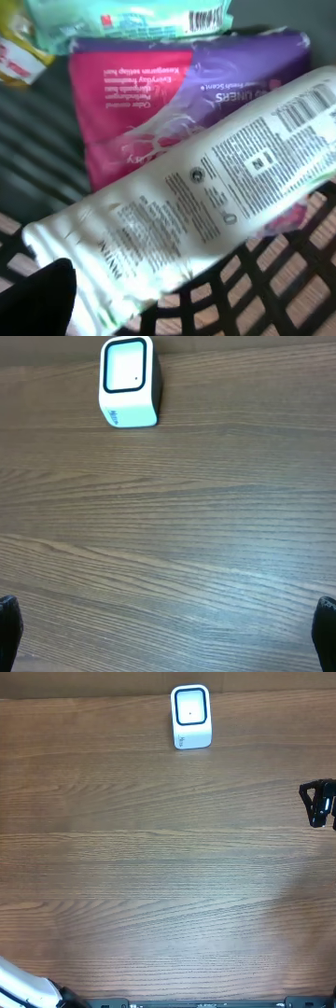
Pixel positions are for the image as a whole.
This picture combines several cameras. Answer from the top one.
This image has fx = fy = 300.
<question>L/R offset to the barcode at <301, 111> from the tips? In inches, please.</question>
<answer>right 1.8</answer>
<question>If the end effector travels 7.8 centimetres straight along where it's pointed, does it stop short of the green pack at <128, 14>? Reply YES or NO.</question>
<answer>YES</answer>
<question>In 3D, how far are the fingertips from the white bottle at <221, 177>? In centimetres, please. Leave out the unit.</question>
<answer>5.7</answer>
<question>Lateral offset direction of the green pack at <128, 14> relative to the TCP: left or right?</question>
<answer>left</answer>
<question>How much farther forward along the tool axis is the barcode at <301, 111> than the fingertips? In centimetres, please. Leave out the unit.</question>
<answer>6.5</answer>
